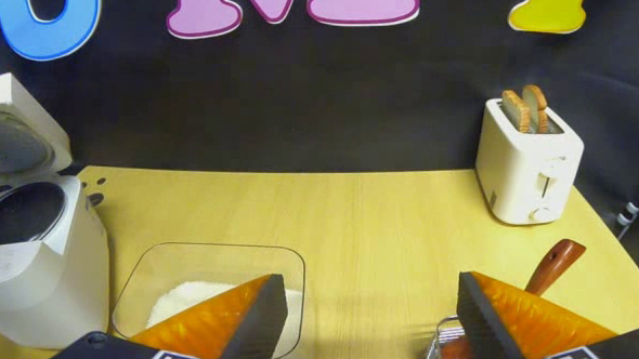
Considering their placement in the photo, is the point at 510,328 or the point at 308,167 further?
the point at 308,167

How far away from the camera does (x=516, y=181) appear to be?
1.495 ft

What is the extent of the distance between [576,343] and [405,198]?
551mm

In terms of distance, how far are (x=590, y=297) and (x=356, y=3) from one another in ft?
1.86

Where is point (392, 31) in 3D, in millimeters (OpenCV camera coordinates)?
(103, -241, 453)

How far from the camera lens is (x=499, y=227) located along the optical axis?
51.3 cm

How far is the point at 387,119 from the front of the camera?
23.17 inches

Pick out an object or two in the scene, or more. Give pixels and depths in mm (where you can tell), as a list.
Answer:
- dark inner pot [15,214]
- wooden table [340,211]: 602 mm
- wooden spoon [546,266]: 245 mm
- white rice cooker [30,269]
- white toaster [527,169]: 433 mm

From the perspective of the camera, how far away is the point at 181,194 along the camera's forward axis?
0.67m

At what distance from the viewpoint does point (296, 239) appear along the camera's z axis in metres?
0.55

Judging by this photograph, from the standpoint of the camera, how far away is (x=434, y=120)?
58.7cm

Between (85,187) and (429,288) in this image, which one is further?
(85,187)

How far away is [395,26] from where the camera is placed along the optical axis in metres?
0.45

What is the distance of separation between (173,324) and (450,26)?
51.9 cm

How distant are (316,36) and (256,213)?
35.6 centimetres

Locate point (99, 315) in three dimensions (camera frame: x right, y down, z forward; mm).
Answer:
(-292, 212, 356)

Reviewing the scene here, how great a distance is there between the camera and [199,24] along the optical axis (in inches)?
17.20

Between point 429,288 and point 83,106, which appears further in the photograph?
point 83,106
